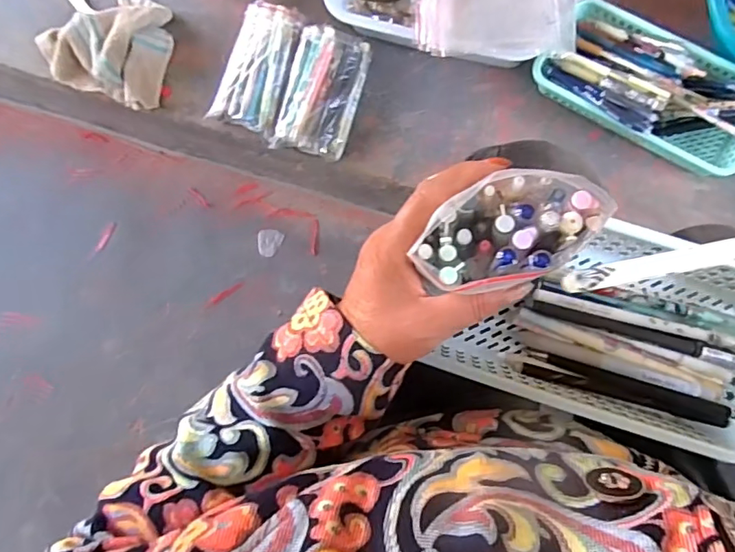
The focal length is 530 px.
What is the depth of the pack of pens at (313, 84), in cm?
67.9
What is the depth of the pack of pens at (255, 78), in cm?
68.7
